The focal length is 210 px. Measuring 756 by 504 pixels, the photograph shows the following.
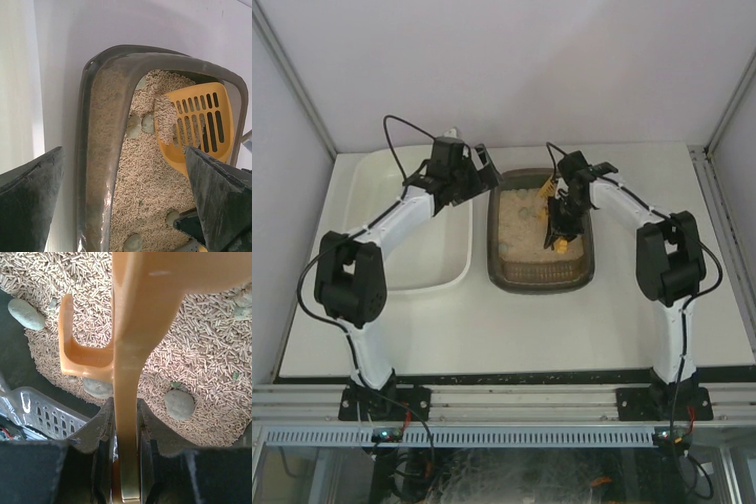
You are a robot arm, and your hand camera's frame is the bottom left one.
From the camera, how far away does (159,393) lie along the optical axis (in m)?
0.20

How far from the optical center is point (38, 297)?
0.18 meters

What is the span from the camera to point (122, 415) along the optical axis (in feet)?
0.31

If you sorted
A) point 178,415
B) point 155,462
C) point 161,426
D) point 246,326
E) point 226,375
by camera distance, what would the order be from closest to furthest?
point 155,462 < point 161,426 < point 246,326 < point 226,375 < point 178,415

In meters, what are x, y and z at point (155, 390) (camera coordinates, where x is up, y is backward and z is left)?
(-0.012, -0.197, -0.029)

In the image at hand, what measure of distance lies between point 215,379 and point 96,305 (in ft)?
0.37

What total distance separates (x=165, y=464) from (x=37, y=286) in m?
0.18

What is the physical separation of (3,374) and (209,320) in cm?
19.5

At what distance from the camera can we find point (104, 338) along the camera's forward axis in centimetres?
18.4

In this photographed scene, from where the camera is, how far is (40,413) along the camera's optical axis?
21.0 cm

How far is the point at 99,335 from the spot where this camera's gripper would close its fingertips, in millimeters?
70

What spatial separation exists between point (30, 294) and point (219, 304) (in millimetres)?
153

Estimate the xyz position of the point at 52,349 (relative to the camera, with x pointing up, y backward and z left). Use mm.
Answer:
(29, -214, 76)

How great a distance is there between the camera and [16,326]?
203mm

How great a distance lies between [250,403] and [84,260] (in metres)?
0.16

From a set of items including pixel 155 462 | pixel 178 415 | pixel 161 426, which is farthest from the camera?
pixel 178 415

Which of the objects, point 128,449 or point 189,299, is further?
point 189,299

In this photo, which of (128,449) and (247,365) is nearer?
(128,449)

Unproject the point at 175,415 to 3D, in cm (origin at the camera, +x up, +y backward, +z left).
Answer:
(-3.3, -18.5, -4.5)

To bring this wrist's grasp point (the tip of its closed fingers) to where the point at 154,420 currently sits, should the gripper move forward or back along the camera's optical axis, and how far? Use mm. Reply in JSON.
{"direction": "back", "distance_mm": 43}

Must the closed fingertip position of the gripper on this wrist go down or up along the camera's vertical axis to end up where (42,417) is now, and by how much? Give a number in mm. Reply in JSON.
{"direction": "down", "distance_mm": 24}

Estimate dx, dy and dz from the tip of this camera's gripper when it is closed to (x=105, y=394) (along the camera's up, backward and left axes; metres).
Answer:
(-0.001, -0.067, 0.022)

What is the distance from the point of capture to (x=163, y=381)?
7.31 inches

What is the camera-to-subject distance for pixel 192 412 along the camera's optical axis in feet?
0.60

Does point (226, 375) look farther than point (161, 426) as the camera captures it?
Yes

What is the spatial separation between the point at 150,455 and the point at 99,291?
0.14m

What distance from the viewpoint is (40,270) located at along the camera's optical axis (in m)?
0.16
